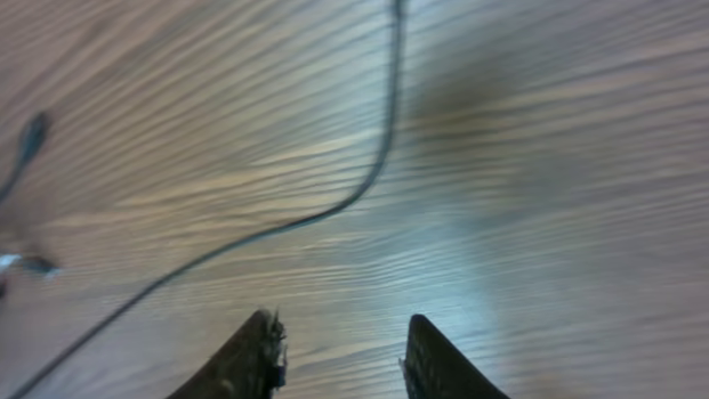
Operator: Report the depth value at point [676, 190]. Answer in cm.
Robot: 21.1cm, roughly.
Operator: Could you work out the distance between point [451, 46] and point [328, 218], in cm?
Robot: They're about 13.5cm apart.
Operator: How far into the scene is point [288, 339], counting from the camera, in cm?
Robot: I'd estimate 31.5cm.
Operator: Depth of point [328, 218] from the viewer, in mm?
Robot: Roughly 262mm.
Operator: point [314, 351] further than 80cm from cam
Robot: Nope.
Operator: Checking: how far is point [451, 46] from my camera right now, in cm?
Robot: Depth: 20.5cm.
